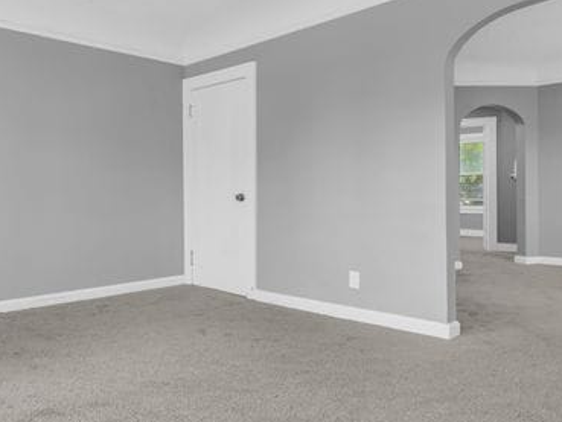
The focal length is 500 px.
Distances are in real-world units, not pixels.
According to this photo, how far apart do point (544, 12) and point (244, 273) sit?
348 centimetres

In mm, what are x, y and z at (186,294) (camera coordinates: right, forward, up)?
(-856, 4471, -748)

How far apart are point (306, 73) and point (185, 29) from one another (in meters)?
1.32

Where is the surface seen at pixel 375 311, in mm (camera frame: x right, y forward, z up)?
(647, 3607, -699)

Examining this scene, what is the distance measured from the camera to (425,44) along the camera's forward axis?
10.8 feet

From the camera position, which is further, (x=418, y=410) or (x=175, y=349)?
(x=175, y=349)

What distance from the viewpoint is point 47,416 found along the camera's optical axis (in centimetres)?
202

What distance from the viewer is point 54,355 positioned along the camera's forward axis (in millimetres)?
2773

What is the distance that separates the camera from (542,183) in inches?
268

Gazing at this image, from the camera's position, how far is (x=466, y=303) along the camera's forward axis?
4.33 metres

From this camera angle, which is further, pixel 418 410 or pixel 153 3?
pixel 153 3

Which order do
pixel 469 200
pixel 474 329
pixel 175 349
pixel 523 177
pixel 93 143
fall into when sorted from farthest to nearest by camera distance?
pixel 469 200
pixel 523 177
pixel 93 143
pixel 474 329
pixel 175 349

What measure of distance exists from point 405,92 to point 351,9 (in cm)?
77

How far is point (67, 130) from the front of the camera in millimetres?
4062

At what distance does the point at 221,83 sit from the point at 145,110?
30.0 inches

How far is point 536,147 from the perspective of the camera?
22.4ft

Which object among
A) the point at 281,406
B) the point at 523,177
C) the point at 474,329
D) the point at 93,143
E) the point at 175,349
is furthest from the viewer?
the point at 523,177

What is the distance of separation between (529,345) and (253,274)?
2.11 metres

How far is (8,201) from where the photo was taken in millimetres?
3726

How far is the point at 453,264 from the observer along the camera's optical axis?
340 centimetres

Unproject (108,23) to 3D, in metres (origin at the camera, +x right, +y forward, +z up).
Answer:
(-1.49, 4.18, 1.62)

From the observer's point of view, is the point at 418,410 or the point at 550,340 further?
the point at 550,340

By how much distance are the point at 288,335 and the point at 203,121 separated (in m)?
2.38
